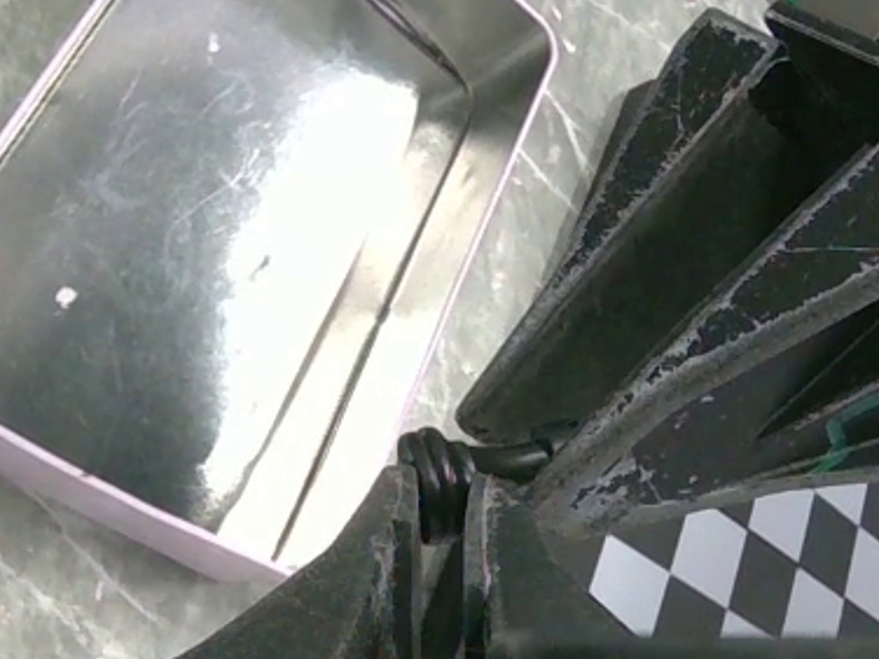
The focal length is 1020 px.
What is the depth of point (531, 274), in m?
0.364
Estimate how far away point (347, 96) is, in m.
0.327
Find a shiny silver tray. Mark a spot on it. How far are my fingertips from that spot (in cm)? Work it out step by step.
Where the fingertips would meet: at (454, 501), depth ≈ 14.9 cm
Shiny silver tray: at (167, 307), depth ≈ 28.1 cm
Ahead = object depth - fingertip depth = 28.1 - 14.9 = 13.2 cm
Right of the fingertips ≈ -8.5 cm
Down from the fingertips ≈ -3.7 cm
Distance = √(ahead² + right² + down²) = √(13.2² + (-8.5)² + (-3.7)²) = 16.1 cm
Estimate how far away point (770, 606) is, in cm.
38.5
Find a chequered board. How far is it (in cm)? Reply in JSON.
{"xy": [856, 559], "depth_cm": 42.2}
